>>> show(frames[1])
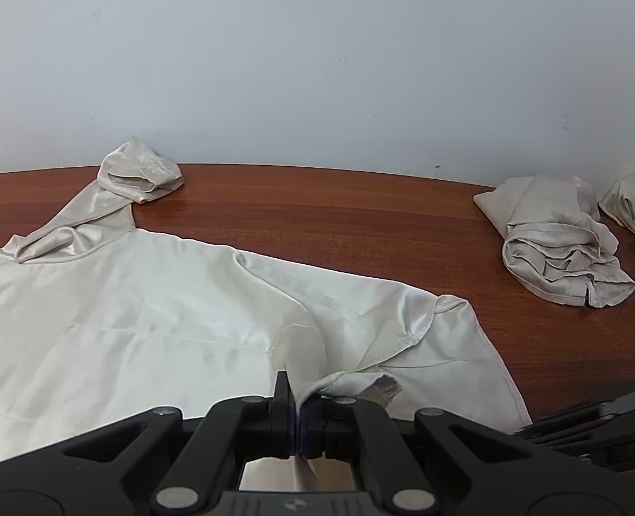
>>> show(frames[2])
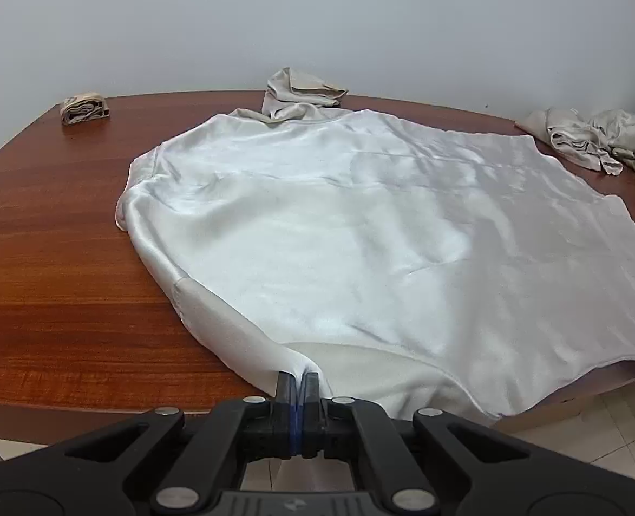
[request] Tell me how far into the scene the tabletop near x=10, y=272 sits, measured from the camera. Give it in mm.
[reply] 274 millimeters
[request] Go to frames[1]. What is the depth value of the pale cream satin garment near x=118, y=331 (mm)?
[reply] 349 millimeters
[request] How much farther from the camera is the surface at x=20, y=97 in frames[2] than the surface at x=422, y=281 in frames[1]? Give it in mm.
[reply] 200 millimeters
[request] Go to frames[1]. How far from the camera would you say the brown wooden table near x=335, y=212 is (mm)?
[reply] 527 millimeters
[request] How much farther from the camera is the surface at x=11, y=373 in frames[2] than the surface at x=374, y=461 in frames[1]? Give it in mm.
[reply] 127 millimeters
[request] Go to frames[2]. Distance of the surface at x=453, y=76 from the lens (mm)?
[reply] 802 millimeters
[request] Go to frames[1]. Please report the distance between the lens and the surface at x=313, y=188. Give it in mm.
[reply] 568 millimeters
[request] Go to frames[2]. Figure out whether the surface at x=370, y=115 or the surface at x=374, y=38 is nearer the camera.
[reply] The surface at x=370, y=115
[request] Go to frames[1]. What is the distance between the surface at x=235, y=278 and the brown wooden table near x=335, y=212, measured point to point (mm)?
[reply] 181 millimeters
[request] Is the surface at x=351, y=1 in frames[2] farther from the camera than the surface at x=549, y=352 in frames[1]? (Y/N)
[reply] Y
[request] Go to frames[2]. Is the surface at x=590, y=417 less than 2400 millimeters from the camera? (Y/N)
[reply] Y
